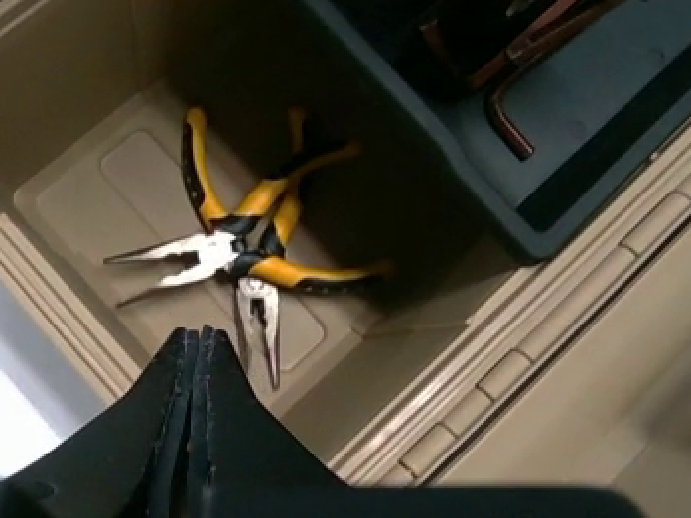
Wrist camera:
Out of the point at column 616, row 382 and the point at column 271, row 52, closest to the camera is the point at column 616, row 382.
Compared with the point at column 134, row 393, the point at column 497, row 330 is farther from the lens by 193 millimeters.
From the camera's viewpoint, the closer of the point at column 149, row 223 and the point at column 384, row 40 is the point at column 384, row 40.
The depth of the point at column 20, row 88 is 327 millimeters.
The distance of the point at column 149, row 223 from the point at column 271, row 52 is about 124 millimeters.
